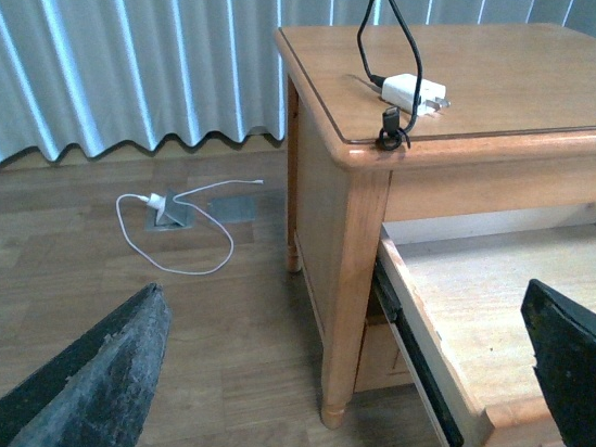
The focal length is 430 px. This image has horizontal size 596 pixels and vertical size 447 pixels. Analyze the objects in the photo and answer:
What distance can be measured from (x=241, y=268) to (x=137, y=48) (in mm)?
715

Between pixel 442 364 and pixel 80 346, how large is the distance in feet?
1.064

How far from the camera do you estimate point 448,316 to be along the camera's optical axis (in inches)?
18.83

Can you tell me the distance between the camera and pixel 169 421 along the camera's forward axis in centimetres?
70.8

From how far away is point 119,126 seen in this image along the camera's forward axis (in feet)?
4.499

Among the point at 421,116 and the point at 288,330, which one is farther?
the point at 288,330

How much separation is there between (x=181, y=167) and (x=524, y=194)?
1137 mm

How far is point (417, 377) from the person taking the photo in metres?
0.389

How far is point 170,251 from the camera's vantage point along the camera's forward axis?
3.445 feet

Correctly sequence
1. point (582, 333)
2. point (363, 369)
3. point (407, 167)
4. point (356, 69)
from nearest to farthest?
1. point (582, 333)
2. point (407, 167)
3. point (356, 69)
4. point (363, 369)

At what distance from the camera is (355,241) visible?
0.432 m

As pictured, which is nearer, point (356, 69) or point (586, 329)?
point (586, 329)

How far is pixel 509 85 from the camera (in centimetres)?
48.5

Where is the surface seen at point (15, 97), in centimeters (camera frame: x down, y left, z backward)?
(-36.5, 81.4, -123.2)

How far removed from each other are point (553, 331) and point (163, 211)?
112.9 centimetres

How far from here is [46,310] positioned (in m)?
0.891

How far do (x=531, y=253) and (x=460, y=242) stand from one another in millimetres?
91

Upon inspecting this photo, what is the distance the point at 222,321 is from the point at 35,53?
36.13 inches

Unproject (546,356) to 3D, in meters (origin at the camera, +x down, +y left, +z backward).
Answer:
(0.028, -0.053, -0.092)

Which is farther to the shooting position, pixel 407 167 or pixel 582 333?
pixel 407 167

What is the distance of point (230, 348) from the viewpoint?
0.825m

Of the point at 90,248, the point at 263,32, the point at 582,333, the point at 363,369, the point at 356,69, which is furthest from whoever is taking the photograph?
the point at 263,32

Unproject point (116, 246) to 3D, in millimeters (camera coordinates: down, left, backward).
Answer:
(57, 443, -1057)
